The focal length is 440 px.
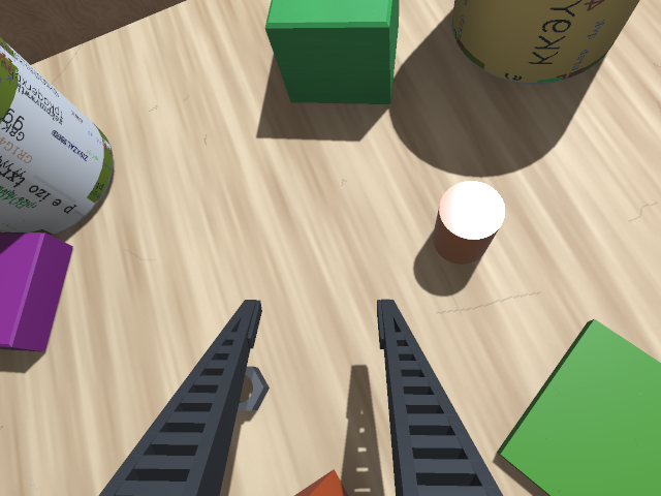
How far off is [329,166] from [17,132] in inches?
4.81

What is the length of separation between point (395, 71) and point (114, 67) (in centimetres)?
15.3

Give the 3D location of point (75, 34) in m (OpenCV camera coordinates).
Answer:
(-0.316, -0.264, 0.549)

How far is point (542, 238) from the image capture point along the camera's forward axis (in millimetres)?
179

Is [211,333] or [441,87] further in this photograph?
[441,87]

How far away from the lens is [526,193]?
186 millimetres

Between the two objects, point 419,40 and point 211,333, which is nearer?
point 211,333

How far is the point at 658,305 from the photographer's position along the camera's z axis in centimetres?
16.5

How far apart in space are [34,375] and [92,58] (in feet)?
0.56

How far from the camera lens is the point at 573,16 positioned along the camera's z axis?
0.535 ft

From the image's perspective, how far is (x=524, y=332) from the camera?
16.8 cm

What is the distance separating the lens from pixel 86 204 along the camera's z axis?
0.670ft

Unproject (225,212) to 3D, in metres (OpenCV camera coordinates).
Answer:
(-0.048, -0.016, 0.203)

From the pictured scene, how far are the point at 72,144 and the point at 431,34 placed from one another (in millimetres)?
174

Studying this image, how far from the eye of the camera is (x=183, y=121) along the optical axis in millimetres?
224

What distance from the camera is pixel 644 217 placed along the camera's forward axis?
0.18m

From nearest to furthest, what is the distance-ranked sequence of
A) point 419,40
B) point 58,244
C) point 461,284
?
point 461,284, point 58,244, point 419,40

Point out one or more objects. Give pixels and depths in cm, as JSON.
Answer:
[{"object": "nut", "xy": [258, 390], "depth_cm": 16.7}, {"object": "block", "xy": [30, 287], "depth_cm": 18.4}, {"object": "cube", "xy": [335, 49], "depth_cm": 17.9}, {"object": "tile", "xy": [593, 422], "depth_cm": 15.0}, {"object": "cylinder", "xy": [467, 221], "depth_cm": 15.5}]
